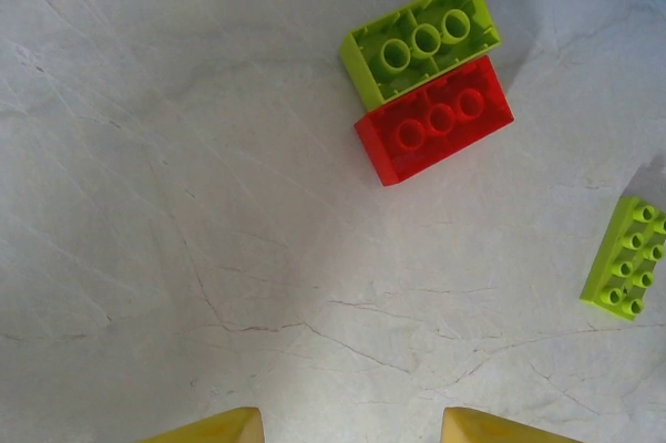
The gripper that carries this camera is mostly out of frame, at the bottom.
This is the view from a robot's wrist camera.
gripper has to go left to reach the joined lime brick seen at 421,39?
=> No
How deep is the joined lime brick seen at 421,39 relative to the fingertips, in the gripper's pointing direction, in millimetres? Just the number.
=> 144
